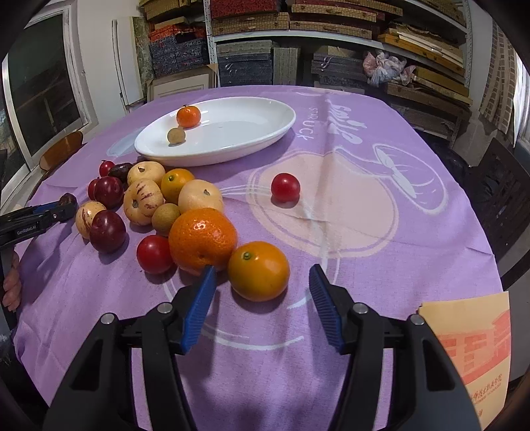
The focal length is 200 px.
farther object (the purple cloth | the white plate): white plate
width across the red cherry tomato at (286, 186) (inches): 1.1
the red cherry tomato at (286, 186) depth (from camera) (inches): 7.1
